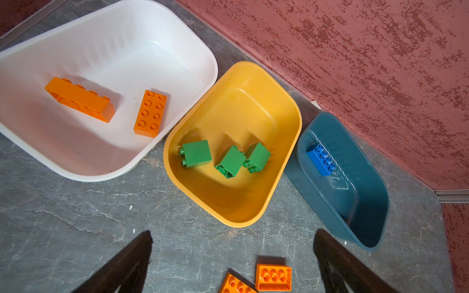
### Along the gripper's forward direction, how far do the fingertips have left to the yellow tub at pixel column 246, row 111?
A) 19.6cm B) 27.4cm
B

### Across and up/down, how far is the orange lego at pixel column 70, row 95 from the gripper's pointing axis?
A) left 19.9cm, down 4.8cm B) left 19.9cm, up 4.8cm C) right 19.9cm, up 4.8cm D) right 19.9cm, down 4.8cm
B

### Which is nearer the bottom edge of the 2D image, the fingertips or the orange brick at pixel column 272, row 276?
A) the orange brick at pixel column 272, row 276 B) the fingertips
A

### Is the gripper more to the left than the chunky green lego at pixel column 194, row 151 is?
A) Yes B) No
B

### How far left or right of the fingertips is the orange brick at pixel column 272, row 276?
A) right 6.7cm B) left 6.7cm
A

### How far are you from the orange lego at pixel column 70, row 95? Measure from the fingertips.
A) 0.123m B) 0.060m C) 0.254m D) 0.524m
C

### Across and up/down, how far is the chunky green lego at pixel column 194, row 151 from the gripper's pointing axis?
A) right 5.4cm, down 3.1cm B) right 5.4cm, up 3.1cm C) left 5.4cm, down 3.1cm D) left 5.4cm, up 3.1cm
C

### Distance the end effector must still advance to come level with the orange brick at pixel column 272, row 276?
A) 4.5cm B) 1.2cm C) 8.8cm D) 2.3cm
C

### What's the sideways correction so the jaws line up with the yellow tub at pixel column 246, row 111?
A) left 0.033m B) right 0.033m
B

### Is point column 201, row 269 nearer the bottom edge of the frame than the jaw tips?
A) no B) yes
B

